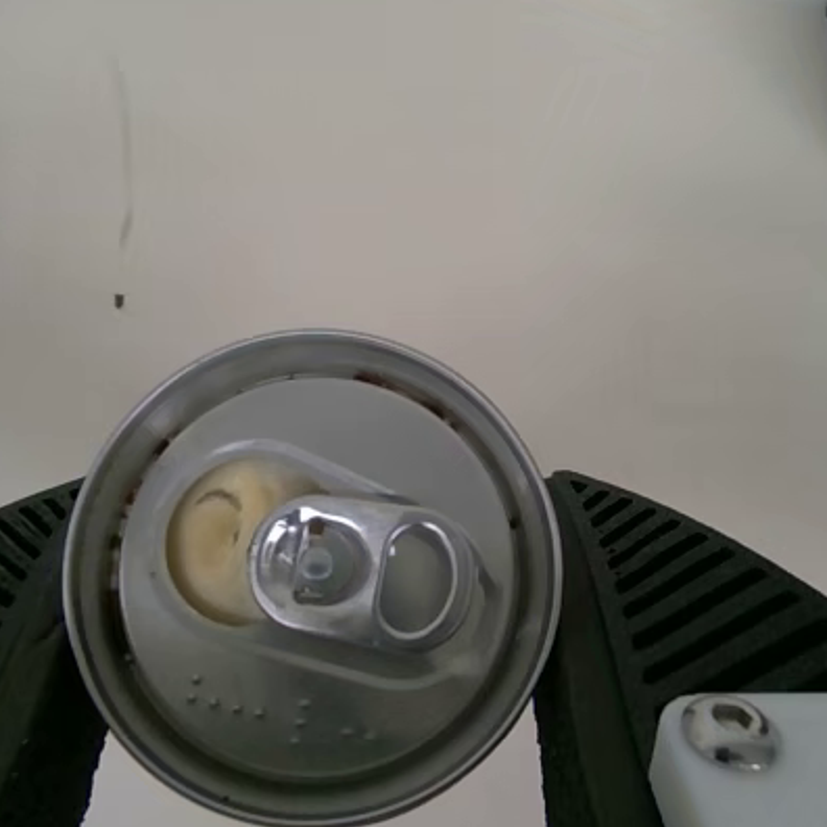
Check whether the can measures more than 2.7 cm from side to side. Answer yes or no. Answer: Yes
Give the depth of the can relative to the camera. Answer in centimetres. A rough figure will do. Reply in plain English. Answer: The camera sees the can at a depth of 9 cm.
